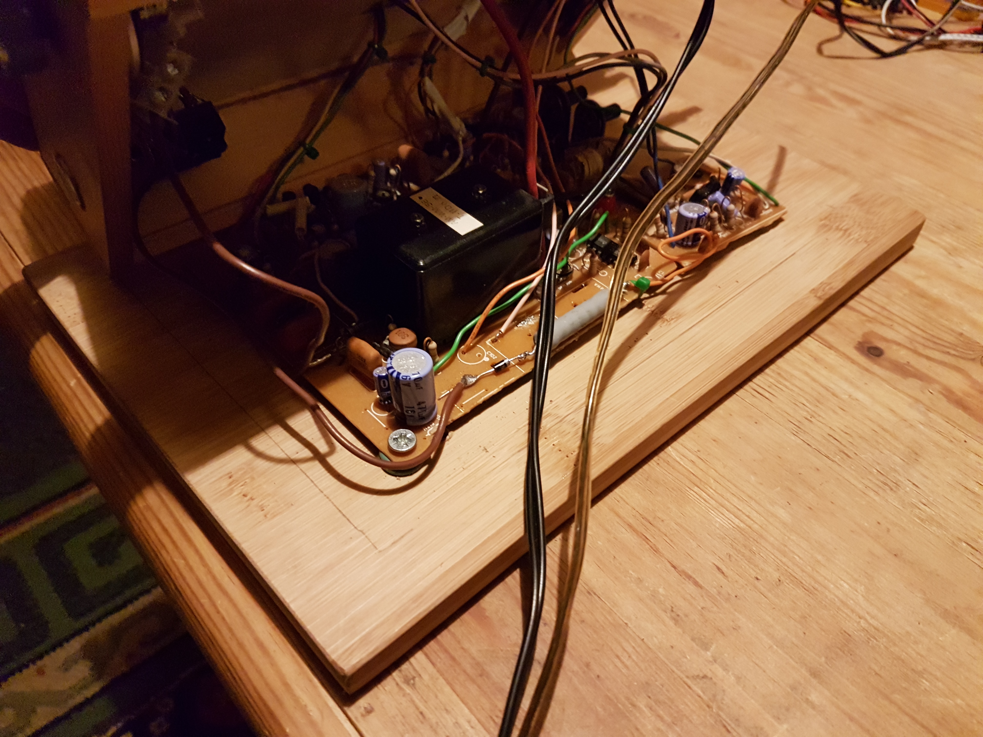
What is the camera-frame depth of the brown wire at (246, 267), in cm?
20.0
